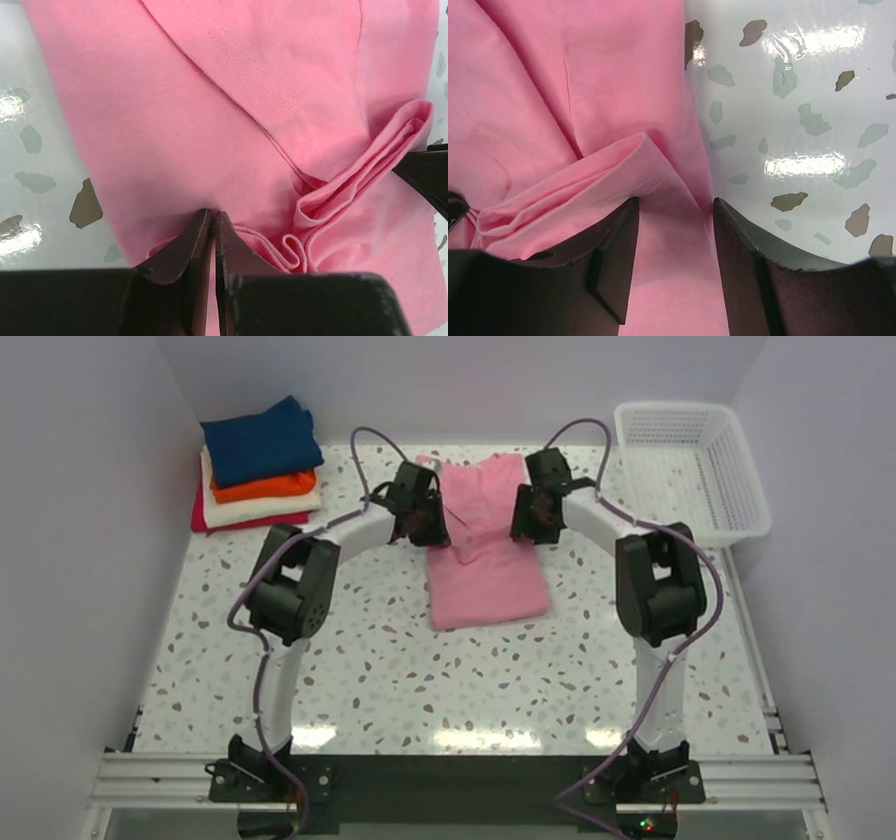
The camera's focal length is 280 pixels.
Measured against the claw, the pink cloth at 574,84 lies left.
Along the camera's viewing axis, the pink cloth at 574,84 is fourteen centimetres out.
